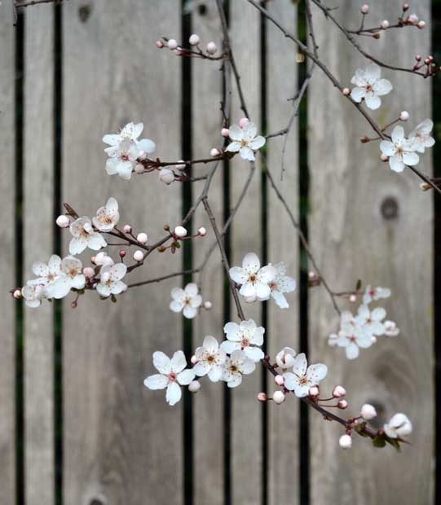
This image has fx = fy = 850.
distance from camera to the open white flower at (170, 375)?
39 cm
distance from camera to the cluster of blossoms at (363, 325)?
47 cm
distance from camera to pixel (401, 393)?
55 cm
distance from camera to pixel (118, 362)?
55 cm
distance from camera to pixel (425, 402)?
55 cm
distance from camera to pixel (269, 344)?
55 cm
